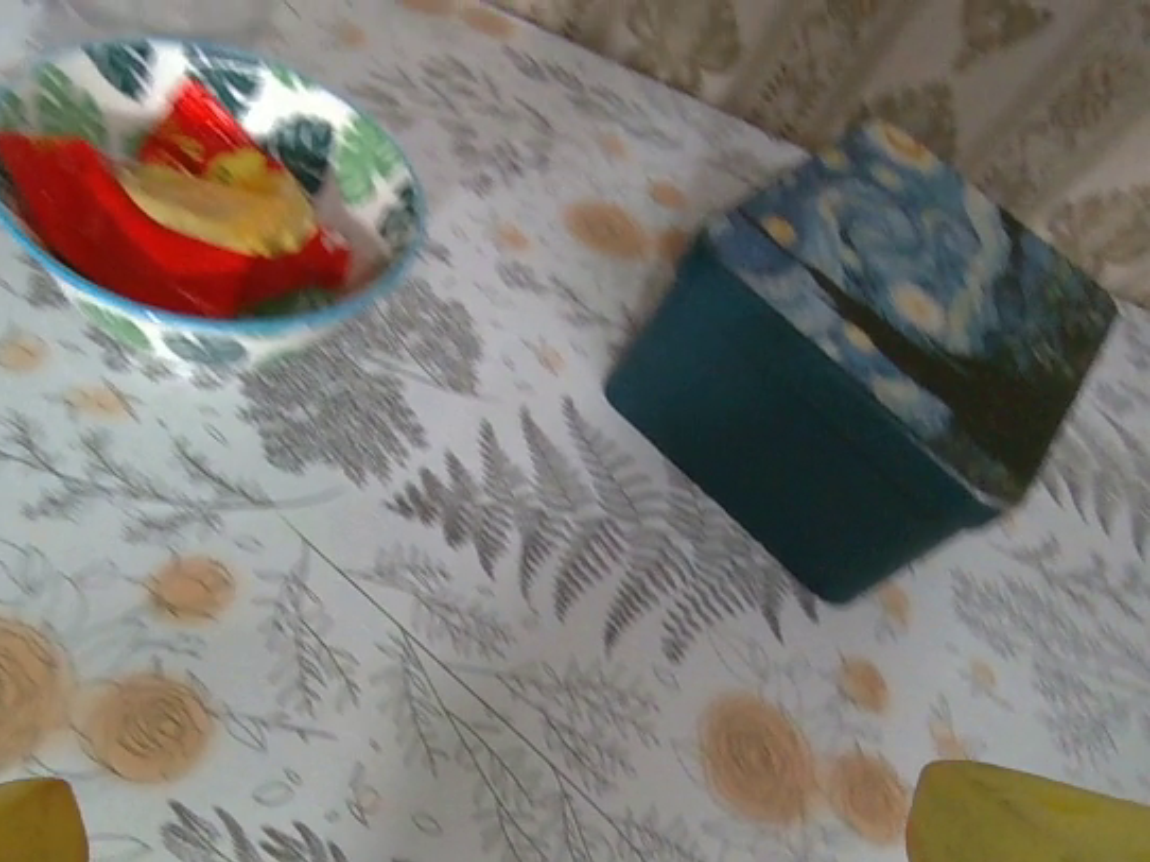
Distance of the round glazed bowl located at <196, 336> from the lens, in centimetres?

21.3

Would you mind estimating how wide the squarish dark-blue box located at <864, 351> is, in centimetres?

12.5

